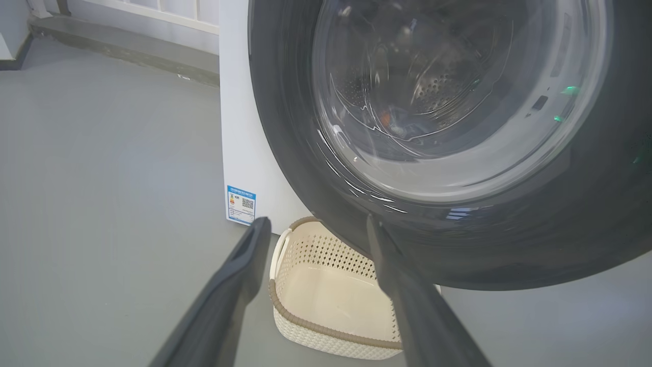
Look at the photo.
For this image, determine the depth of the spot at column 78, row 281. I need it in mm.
421mm

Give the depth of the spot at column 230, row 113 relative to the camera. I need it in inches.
16.1in

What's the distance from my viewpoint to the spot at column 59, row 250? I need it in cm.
45.1cm

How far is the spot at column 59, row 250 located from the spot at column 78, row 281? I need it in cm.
9.1cm

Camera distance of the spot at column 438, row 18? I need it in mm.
304mm

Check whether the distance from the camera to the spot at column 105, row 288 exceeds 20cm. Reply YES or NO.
YES

